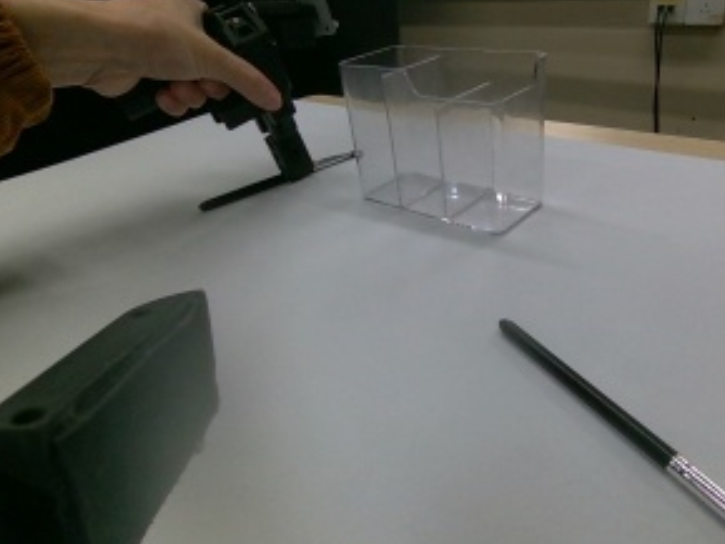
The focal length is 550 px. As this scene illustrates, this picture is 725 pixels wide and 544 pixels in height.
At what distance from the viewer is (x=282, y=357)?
274mm

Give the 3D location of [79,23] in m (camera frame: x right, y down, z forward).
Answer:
(-0.159, -0.141, 0.328)

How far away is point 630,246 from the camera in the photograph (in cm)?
30.6

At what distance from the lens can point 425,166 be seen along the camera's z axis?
35.3cm

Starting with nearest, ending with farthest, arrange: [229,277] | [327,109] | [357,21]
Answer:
[229,277] < [327,109] < [357,21]

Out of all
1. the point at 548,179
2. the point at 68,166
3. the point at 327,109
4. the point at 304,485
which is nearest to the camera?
the point at 304,485

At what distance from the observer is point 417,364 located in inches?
9.92

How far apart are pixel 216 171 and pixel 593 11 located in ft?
4.173

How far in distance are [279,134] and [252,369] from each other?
0.224 meters

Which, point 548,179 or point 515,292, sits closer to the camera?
point 515,292

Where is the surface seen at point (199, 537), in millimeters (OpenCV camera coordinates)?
(-56, 92, 196)

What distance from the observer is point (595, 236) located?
1.056 ft

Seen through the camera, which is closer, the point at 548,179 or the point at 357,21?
the point at 548,179

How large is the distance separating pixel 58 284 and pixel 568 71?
147.0 cm

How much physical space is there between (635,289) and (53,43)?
1.139 feet

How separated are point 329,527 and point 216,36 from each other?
330 mm

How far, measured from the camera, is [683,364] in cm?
22.2

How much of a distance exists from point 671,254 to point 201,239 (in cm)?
30.9

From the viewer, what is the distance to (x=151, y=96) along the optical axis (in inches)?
15.61

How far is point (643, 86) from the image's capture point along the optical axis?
1371 mm

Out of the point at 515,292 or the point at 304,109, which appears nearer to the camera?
the point at 515,292

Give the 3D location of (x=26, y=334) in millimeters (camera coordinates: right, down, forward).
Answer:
(-186, 35, 328)

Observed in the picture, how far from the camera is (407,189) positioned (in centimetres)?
37.6
